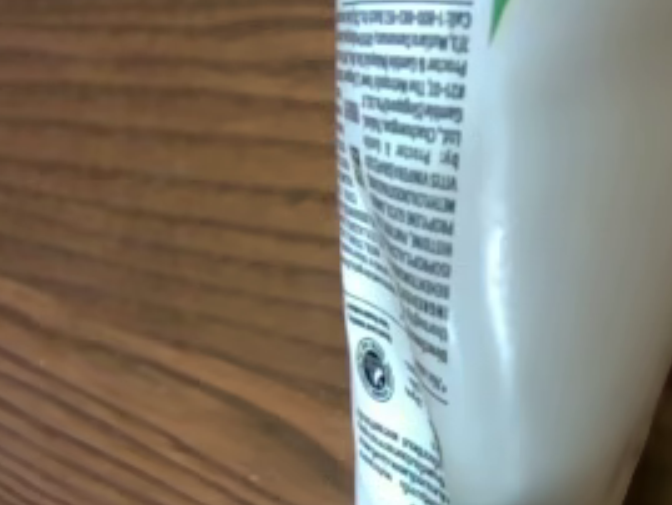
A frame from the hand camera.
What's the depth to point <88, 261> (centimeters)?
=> 17.2 centimeters
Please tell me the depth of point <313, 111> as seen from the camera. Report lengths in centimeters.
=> 13.7 centimeters
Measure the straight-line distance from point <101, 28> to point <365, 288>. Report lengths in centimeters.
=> 7.9 centimeters
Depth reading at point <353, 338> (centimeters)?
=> 11.8 centimeters
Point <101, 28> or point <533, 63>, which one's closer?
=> point <533, 63>
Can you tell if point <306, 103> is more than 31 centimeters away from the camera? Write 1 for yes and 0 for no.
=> 0
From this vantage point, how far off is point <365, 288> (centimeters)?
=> 11.4 centimeters
